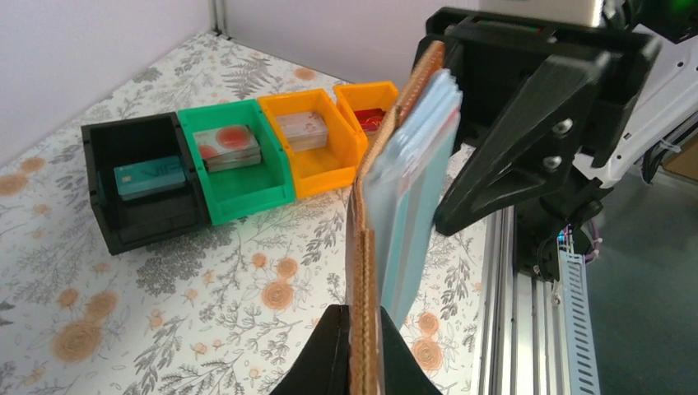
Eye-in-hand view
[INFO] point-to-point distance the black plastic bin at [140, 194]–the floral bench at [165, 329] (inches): 8.0
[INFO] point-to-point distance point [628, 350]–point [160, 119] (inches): 29.1
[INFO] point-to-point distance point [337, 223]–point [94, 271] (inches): 12.6
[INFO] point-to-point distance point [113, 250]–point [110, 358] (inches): 4.8
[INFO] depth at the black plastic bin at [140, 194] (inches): 19.9
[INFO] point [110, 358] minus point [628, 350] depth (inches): -4.3
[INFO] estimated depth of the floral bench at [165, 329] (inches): 16.1
